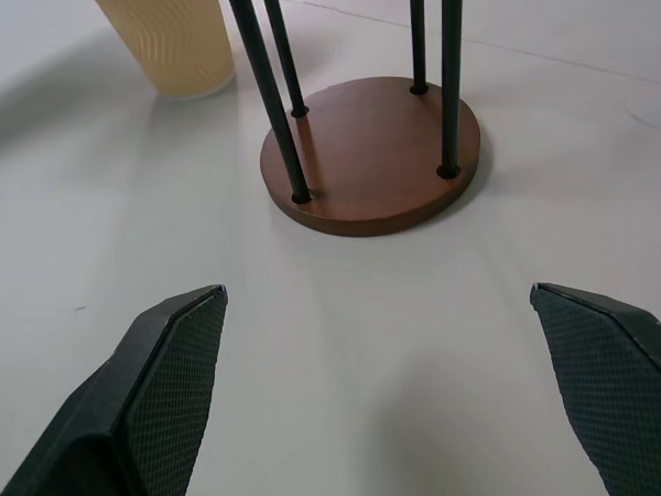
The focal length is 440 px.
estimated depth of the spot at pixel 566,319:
9 cm
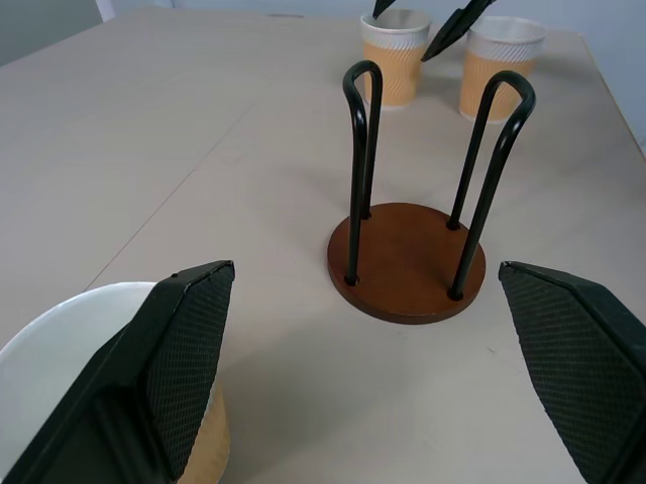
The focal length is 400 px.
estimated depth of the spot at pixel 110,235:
31 cm
